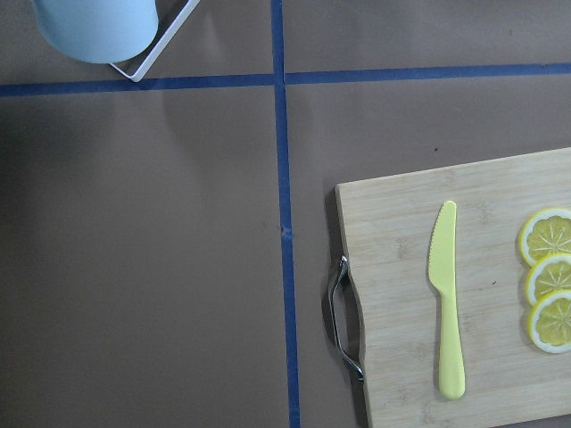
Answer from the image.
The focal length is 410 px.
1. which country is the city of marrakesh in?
morocco
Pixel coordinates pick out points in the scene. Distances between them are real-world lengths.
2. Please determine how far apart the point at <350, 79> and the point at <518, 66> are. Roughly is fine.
~152 millimeters.
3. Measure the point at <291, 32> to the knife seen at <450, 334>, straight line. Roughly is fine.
~301 millimeters.
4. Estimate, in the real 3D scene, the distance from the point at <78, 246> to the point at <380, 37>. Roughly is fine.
~324 millimeters.
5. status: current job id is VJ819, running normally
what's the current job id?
the current job id is VJ819.
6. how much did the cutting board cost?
can't tell from the photo
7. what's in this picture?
a wooden cutting board with a yellow-green knife and three lemon slices sits on a dark surface marked with blue lines, with a light blue round object and part of a white frame at the top left.
